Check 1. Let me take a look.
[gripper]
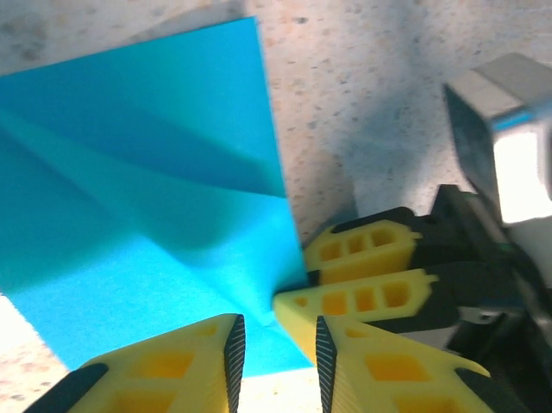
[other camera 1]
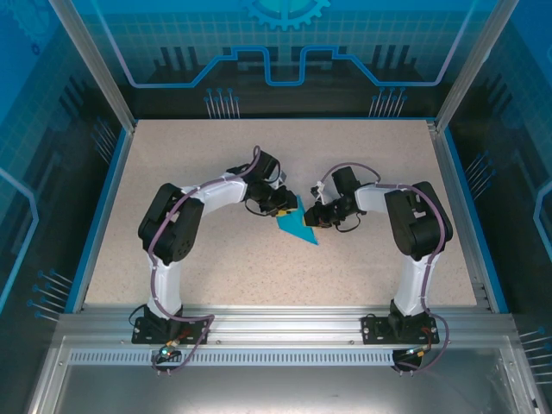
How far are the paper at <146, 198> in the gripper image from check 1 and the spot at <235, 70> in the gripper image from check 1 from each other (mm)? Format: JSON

{"value_mm": 49}

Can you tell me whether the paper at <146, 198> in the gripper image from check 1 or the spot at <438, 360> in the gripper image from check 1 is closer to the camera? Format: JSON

{"value": "spot at <438, 360> in the gripper image from check 1"}

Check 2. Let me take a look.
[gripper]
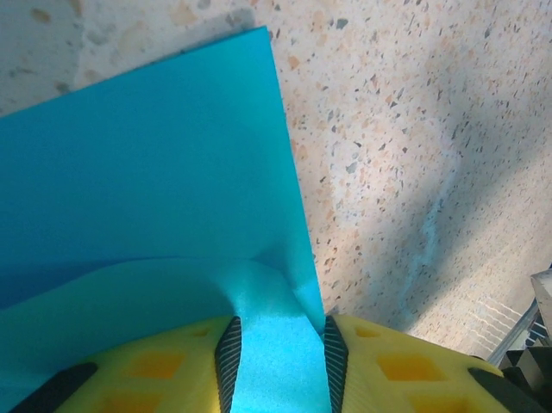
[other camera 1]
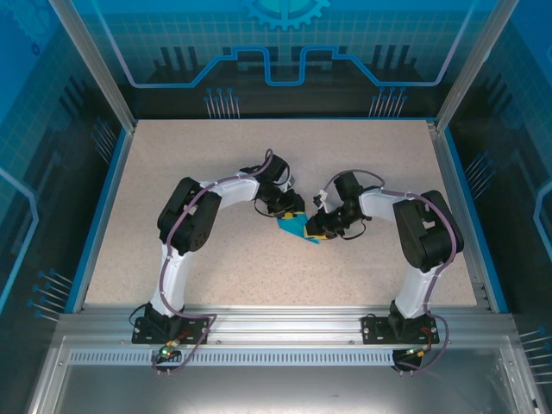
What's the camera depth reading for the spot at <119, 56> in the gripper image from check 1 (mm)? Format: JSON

{"value_mm": 86}

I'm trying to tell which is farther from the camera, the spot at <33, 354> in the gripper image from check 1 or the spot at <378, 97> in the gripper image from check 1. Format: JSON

{"value": "spot at <378, 97> in the gripper image from check 1"}

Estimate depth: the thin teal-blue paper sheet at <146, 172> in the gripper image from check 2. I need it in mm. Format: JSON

{"value_mm": 62}

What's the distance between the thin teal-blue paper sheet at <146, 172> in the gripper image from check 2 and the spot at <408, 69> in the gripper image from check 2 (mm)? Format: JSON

{"value_mm": 82}

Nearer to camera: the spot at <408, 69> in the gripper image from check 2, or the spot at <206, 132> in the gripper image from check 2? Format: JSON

{"value": "spot at <206, 132> in the gripper image from check 2"}

